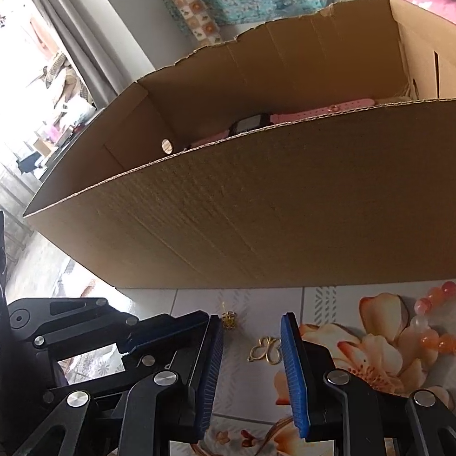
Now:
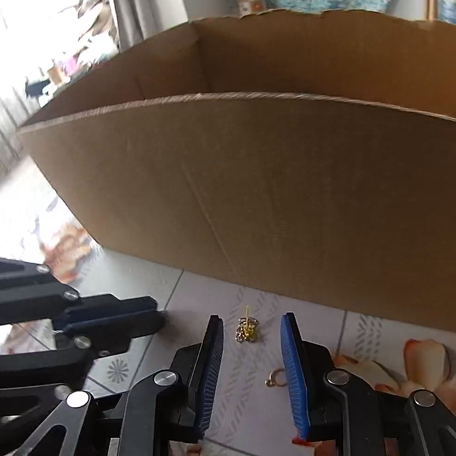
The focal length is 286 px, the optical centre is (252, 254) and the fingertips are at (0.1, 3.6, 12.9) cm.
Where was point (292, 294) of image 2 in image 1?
[260, 286]
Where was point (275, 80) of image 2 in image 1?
[226, 101]
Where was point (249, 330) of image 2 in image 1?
[230, 321]
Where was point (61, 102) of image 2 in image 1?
[50, 184]
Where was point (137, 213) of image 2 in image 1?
[125, 255]
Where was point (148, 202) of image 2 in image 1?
[128, 246]
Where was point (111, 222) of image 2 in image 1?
[114, 267]
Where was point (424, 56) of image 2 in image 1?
[337, 39]
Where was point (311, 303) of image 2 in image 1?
[275, 288]
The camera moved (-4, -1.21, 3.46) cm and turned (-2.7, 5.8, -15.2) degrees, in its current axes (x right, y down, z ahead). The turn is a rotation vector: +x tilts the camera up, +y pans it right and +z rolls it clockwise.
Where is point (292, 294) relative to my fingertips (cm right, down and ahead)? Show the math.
Match in image 1: (260, 286)
Lens distortion: small
With the camera's turn undone = (260, 286) rotated by (2.7, -5.8, 15.2) degrees = (224, 270)
Disparity in x = 224 − 292 = -68 px
Pixels from centre = 224 − 252 = -28 px
Depth = (focal length × move right − pixels from centre × move ahead) / disparity = (286 × (-4) − (-28) × 3.46) / (-68) = (-1144 − (-96.88)) / (-68) = -1047.12 / (-68) = 15.4 cm
Right of the camera = (x − centre x) × depth / focal length = (292 − 252) × 15.4 / 286 = 2.2 cm
Down from the camera = (y − centre y) × depth / focal length = (294 − 254) × 15.4 / 286 = 2.2 cm
From the fingertips = (right, down, depth) − fingertips = (2.2, 2.2, 15.4) − (0.1, 3.6, 12.9) = (2.1, -1.4, 2.5) cm
Would the fingertips close on that exact spot? no
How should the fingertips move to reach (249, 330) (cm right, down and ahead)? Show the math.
Match in image 1: (230, 321)
Lens distortion: small
With the camera's turn undone = (230, 321) rotated by (2.7, -5.8, 15.2) degrees = (186, 296)
Disparity in x = 186 − 249 = -63 px
Pixels from centre = 186 − 252 = -66 px
Depth = (focal length × move right − pixels from centre × move ahead) / disparity = (286 × (-4) − (-66) × 3.46) / (-63) = (-1144 − (-228.36)) / (-63) = -915.64 / (-63) = 14.5 cm
Right of the camera = (x − centre x) × depth / focal length = (249 − 252) × 14.5 / 286 = -0.2 cm
Down from the camera = (y − centre y) × depth / focal length = (330 − 254) × 14.5 / 286 = 3.9 cm
From the fingertips = (right, down, depth) − fingertips = (-0.2, 3.9, 14.5) − (0.1, 3.6, 12.9) = (-0.3, 0.3, 1.6) cm
Would the fingertips close on that exact spot? maybe
